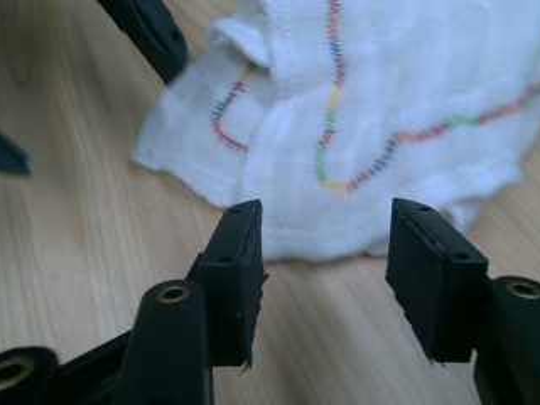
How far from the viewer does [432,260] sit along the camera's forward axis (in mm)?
72

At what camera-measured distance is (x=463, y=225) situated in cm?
13.9

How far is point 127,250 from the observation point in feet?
0.442

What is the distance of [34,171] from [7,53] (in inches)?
2.89

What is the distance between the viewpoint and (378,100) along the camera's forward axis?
5.76 inches

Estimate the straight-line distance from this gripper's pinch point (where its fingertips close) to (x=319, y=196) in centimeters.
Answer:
2.7

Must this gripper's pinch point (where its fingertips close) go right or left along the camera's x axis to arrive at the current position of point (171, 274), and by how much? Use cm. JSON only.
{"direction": "left", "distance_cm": 5.1}

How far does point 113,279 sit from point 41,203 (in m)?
0.043

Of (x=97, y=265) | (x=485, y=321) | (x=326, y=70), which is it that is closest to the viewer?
(x=485, y=321)

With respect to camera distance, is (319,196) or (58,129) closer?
(319,196)

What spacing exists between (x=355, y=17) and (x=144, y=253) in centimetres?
12.9

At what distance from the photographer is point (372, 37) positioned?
5.98 inches

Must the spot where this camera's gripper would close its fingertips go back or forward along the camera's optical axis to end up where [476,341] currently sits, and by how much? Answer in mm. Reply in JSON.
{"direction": "back", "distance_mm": 42}

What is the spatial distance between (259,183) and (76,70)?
0.108 meters

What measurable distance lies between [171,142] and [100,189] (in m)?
0.033

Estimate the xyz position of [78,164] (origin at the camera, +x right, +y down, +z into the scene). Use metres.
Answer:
(-0.076, -0.015, 0.152)

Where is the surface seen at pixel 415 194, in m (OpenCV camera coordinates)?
(0.055, -0.003, 0.134)

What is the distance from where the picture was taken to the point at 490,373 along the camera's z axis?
0.064 meters

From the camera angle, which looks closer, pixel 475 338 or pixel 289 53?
pixel 475 338

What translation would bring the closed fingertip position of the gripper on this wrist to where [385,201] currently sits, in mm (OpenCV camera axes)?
(27, -7, 24)

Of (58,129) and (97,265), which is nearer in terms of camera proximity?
(97,265)

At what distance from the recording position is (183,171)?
15.0cm

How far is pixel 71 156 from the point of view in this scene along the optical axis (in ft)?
0.504

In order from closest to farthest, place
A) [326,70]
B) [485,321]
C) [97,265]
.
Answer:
[485,321] < [97,265] < [326,70]

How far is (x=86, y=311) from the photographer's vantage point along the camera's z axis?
0.124 m

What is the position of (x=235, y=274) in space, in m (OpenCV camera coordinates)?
(-0.006, 0.014, 0.070)

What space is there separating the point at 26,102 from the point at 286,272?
0.444 ft
